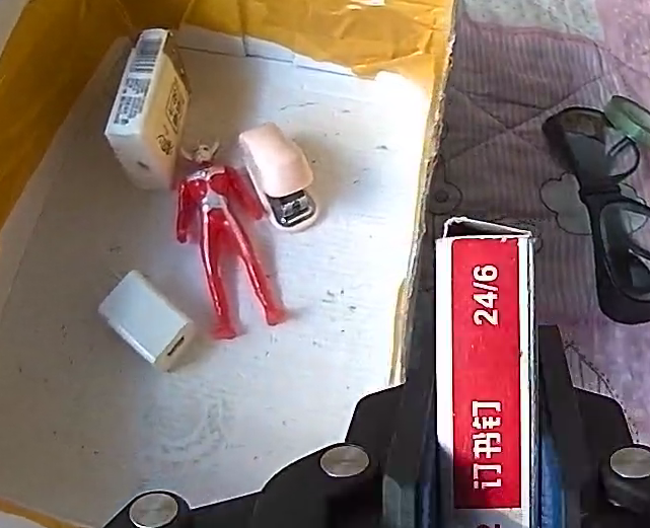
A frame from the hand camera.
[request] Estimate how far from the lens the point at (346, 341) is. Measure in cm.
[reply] 31.4 cm
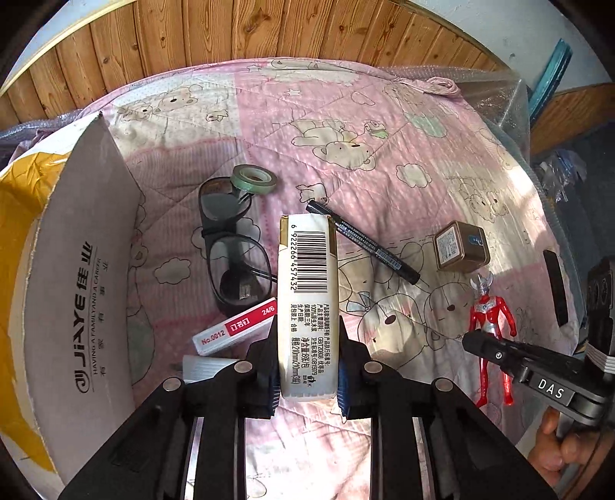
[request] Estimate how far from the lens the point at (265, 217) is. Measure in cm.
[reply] 22.9 cm
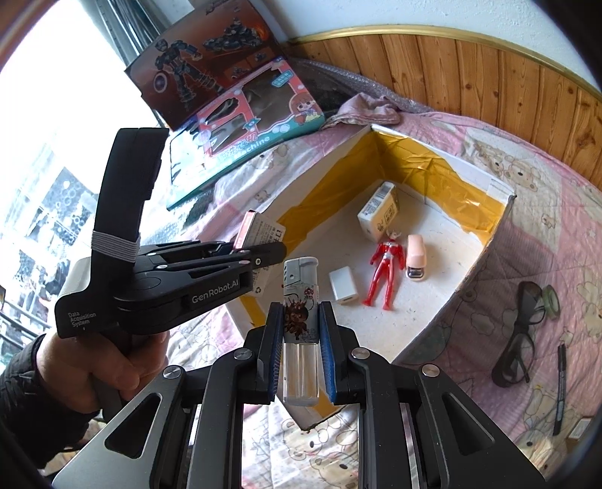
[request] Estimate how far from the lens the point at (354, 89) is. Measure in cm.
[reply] 51.4 cm
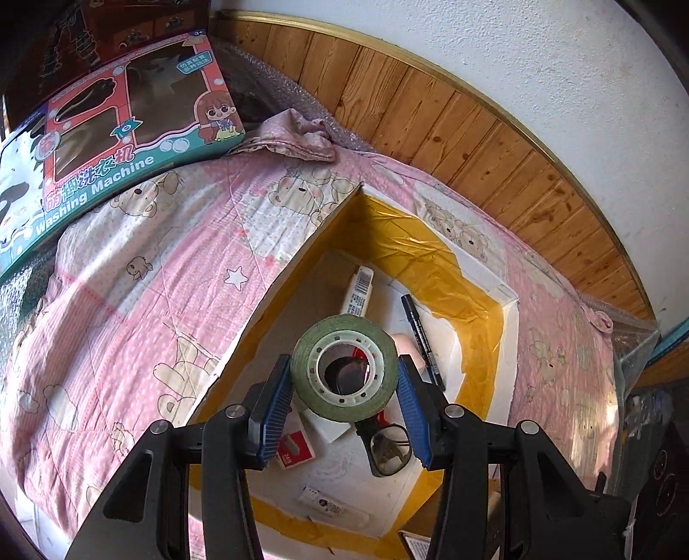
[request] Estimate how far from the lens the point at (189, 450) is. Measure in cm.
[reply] 6.0 cm
